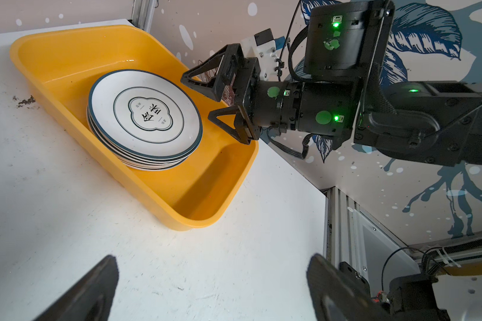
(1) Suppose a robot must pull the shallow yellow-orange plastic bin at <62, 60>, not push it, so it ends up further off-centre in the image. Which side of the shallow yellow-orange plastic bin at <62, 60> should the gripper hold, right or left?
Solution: left
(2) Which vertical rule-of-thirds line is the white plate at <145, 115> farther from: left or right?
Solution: right
